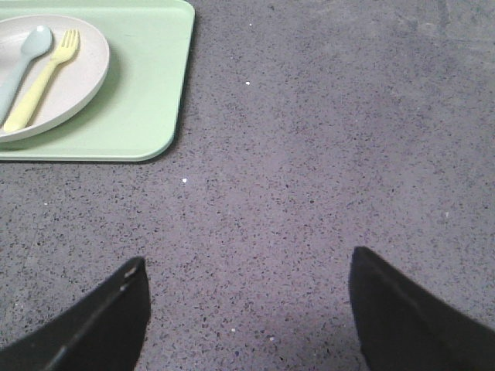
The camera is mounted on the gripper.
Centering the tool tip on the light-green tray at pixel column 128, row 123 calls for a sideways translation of thirteen centimetres left.
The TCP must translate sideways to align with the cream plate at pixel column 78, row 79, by nineteen centimetres left.
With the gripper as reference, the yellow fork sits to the left.
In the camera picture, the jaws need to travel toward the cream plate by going up.
